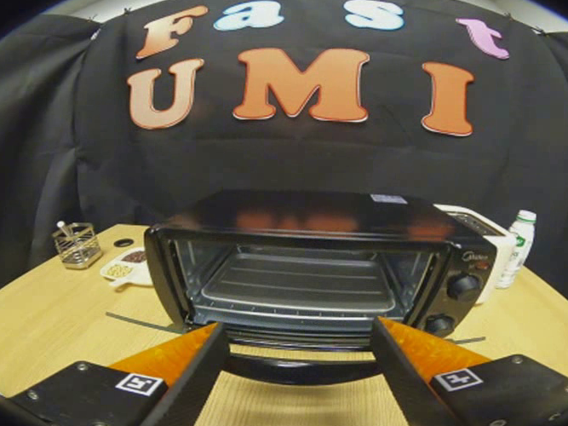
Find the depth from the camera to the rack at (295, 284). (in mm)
360 mm
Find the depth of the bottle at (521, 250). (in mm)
377 mm
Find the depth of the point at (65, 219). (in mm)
857 mm
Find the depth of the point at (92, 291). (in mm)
415 mm
